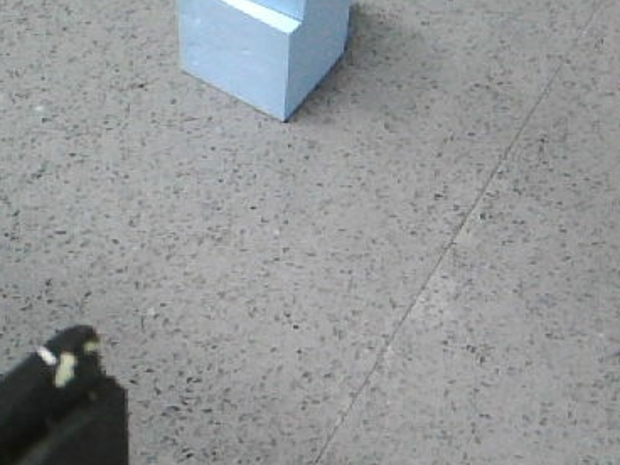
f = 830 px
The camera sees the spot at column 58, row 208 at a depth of 14.1 in.
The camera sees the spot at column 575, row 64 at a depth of 17.2 in.
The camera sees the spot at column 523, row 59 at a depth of 17.2 in.
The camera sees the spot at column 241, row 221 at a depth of 14.2 in.
